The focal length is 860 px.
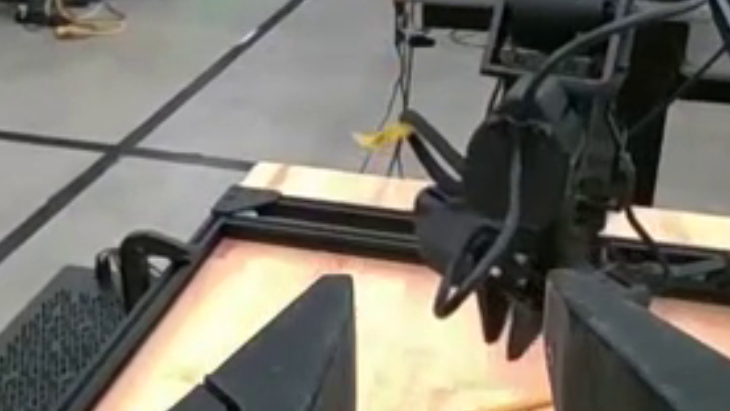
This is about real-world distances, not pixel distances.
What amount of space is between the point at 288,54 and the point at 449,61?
738 mm

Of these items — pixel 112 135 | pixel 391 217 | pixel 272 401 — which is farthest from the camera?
pixel 112 135

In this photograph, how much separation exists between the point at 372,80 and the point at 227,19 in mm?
1053

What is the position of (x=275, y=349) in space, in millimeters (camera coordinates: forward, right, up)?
(82, -9, -14)

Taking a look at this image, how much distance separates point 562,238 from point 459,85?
2899 millimetres

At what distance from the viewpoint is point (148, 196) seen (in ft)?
8.84

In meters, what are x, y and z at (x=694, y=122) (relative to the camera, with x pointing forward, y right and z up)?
(3.122, 1.216, 0.308)

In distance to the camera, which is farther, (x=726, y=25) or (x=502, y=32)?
(x=726, y=25)

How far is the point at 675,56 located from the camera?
1.18 meters

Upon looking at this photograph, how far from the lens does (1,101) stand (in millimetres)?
3319

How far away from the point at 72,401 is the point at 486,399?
324 mm

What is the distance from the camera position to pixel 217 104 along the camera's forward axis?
332.6 centimetres

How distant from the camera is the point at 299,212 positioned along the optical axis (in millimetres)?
925

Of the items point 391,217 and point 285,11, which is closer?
point 391,217

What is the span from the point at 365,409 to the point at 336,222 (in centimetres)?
27.0

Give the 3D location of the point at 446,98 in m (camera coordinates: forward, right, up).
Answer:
(3.254, 0.313, 0.412)

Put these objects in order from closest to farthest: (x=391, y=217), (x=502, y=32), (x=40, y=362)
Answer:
(x=502, y=32) < (x=391, y=217) < (x=40, y=362)

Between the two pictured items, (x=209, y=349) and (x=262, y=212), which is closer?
(x=209, y=349)

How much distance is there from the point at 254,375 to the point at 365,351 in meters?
0.68

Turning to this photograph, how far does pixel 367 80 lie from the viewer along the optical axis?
353.9cm

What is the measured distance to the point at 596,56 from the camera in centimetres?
49.7

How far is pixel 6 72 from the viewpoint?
3567 millimetres

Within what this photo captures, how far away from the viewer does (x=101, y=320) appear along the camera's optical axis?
119.9 centimetres
